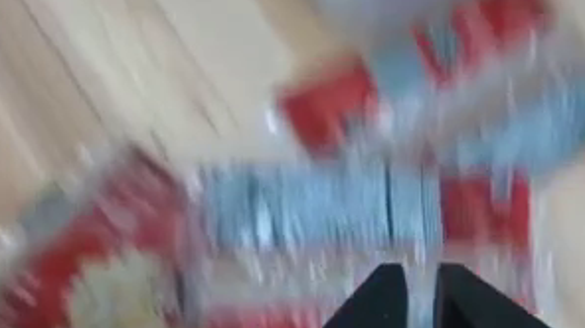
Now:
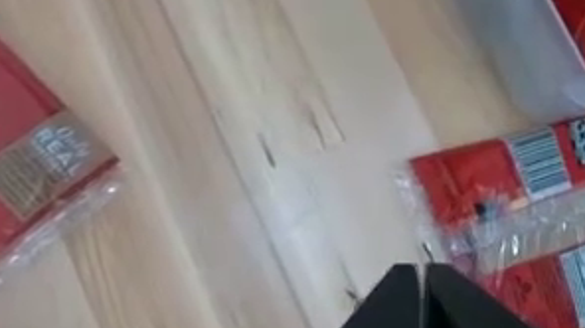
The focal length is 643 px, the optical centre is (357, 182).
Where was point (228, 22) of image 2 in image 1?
[104, 25]
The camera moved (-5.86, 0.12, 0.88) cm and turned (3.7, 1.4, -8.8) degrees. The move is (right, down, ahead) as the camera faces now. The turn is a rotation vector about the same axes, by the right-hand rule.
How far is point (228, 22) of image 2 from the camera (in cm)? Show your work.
Same point in image 1: (104, 25)
Lens distortion: small
Corrected for the turn = (104, 25) rotated by (-3.7, -1.4, 8.8) degrees = (114, 29)
Shift in x = 114 - 228 = -114 px
Pixels from centre = 114 - 357 = -243 px
Depth = (focal length × move right - pixels from centre × move ahead) / shift = (643 × (-5.86) - (-243) × 0.88) / (-114) = (-3767.98 - (-213.84)) / (-114) = -3554.14 / (-114) = 31.2 cm
